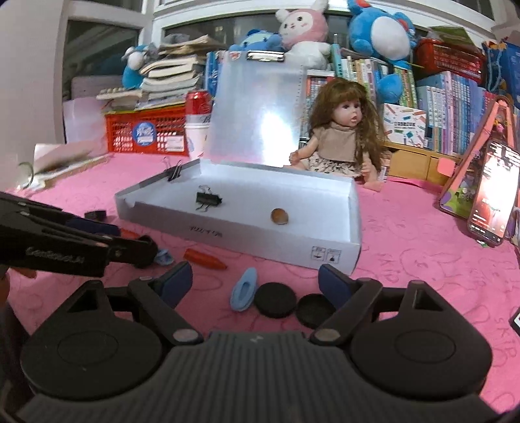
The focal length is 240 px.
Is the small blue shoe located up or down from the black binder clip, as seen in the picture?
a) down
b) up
a
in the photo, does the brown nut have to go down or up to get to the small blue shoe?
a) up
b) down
b
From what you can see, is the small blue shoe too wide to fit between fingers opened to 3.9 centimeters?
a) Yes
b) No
b
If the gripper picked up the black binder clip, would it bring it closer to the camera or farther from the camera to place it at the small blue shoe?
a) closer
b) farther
a
